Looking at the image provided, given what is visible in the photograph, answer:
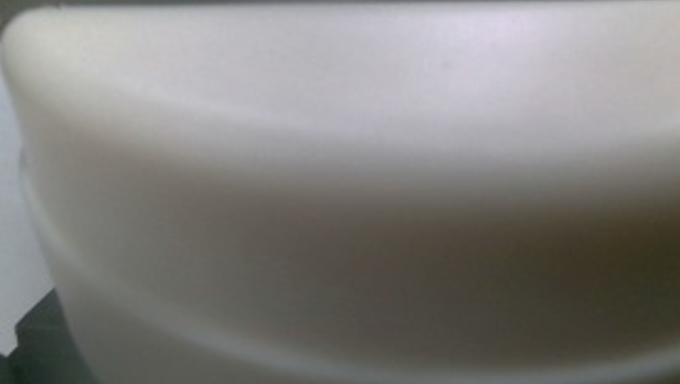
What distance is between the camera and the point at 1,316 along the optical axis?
16.6 centimetres

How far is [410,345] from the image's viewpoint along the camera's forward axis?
0.178 feet

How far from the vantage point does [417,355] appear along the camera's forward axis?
5.4cm

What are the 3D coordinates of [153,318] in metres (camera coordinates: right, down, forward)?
(-0.021, 0.014, 0.059)

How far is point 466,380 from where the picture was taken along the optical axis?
0.055m

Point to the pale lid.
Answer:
(420, 230)

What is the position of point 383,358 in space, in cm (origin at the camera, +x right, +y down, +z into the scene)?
(0.4, 1.7, 5.5)

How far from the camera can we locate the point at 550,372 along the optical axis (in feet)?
0.185

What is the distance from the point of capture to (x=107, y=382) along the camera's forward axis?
0.222 ft

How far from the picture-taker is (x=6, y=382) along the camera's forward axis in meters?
0.059

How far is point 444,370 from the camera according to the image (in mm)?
55
